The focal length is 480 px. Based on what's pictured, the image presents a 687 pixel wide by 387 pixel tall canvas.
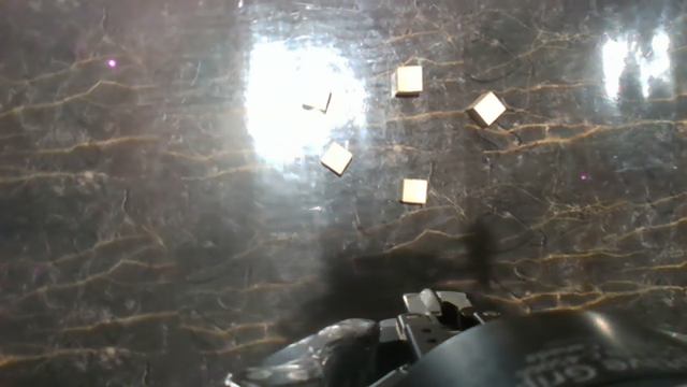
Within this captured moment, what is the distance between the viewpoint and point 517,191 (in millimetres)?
424

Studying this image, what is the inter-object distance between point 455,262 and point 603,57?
21.9 cm

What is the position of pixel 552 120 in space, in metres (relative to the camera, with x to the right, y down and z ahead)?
(0.175, -0.066, 0.423)

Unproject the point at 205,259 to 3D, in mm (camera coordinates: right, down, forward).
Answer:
(-122, 53, 411)

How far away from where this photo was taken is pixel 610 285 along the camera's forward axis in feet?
1.419

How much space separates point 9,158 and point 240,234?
197mm

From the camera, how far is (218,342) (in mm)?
414

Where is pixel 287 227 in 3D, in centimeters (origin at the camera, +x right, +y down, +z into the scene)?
(-5.4, 2.6, 41.4)

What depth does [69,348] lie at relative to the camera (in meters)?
0.407

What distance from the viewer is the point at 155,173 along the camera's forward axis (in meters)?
0.405

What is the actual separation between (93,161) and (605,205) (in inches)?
17.25

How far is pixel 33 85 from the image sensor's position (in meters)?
0.396

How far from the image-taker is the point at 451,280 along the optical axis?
42.4cm

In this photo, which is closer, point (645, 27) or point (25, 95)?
point (25, 95)

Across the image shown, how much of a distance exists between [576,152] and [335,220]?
0.718 ft

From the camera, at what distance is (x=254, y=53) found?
1.329 feet

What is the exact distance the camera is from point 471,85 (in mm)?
417

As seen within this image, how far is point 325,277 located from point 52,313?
0.229 m

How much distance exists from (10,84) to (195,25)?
0.517ft

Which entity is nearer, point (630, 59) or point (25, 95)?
point (25, 95)
